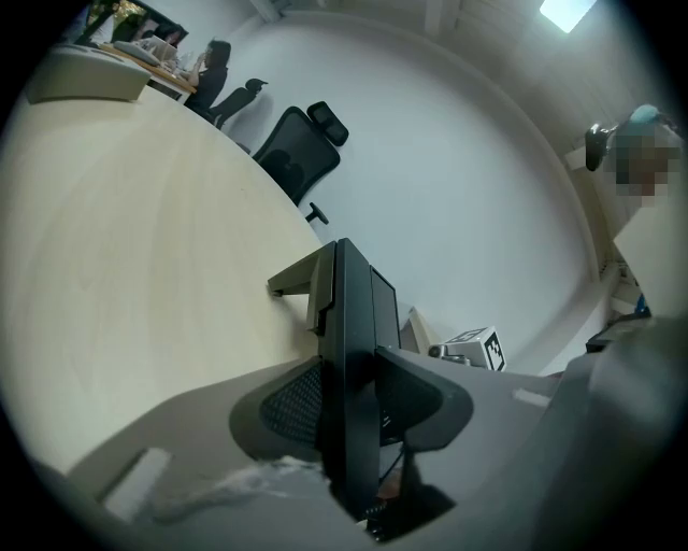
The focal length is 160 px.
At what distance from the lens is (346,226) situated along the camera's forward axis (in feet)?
3.796

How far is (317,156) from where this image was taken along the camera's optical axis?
3.212 ft

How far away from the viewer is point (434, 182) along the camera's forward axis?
0.963m

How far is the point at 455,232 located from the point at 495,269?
43.8 cm

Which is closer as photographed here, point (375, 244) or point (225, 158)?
point (225, 158)

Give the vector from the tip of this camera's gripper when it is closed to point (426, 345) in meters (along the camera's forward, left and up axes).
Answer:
(0.604, -0.390, -0.316)

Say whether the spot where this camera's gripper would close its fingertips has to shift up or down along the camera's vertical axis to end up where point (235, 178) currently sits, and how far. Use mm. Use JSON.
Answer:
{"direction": "up", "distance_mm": 255}

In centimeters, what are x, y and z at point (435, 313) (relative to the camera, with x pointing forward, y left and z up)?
(113.0, -69.0, -32.4)

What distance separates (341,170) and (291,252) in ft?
3.534

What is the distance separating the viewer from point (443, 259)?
3.446 feet

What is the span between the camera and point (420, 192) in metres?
0.999

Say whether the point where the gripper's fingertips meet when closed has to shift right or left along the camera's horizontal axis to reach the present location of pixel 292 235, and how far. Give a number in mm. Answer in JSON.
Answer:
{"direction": "left", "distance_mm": 120}

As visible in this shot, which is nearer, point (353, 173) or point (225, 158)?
point (225, 158)

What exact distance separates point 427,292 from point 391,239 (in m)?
0.468

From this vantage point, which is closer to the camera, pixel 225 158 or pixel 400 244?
pixel 225 158

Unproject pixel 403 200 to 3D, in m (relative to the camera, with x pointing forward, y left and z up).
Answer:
(1.037, -0.400, 0.489)

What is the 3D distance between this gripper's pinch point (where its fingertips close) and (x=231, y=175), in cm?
39.3

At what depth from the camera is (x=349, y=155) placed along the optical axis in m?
1.049

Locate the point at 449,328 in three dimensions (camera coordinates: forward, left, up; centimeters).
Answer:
(112.5, -82.8, -45.7)

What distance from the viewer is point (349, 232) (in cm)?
116.1

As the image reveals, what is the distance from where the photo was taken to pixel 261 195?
33.4 cm

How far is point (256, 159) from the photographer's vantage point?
0.793 meters

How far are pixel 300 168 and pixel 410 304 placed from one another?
4.083 ft

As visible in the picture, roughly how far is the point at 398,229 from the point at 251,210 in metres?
1.000

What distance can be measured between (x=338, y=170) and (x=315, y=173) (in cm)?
17.4
